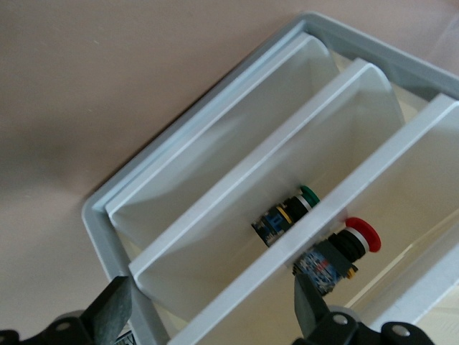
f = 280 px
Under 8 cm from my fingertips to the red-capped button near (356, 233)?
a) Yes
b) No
b)
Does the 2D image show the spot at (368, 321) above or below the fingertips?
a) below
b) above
a)
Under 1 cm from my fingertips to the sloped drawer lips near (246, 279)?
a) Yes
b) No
b)
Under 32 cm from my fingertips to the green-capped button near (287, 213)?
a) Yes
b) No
a)
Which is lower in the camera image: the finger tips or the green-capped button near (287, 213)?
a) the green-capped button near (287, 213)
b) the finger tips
b)
